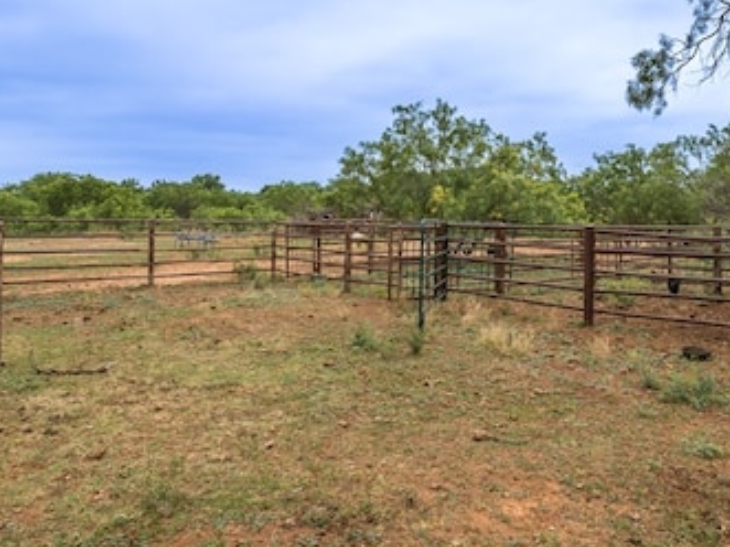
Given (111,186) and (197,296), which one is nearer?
(197,296)

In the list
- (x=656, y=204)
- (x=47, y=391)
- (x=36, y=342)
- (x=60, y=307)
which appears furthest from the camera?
(x=656, y=204)

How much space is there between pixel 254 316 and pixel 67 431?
428cm

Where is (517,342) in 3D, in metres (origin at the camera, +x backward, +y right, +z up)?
(-6.67, 1.69, -0.74)

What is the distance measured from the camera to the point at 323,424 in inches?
175

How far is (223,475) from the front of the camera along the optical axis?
3.72 meters

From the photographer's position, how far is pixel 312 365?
605 cm

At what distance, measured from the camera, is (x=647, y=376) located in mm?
5295

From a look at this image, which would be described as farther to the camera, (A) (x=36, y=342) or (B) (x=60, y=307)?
(B) (x=60, y=307)

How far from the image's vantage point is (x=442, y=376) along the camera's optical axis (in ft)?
18.4

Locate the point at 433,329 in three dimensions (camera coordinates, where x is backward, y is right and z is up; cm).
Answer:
(-770, 89, -67)

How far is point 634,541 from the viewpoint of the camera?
9.10ft

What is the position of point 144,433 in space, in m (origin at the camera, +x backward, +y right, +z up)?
(-4.46, -1.36, -1.00)

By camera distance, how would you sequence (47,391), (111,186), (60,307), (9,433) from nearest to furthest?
1. (9,433)
2. (47,391)
3. (60,307)
4. (111,186)

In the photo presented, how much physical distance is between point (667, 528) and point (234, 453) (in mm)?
2461

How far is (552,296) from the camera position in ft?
36.1

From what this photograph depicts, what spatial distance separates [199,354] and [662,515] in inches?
189

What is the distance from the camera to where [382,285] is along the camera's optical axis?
11844 mm

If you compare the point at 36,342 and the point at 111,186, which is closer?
the point at 36,342

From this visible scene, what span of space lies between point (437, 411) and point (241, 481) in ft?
5.18

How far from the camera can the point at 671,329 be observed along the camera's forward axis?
782 cm

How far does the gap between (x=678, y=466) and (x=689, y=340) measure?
423 centimetres

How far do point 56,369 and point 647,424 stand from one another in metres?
5.07
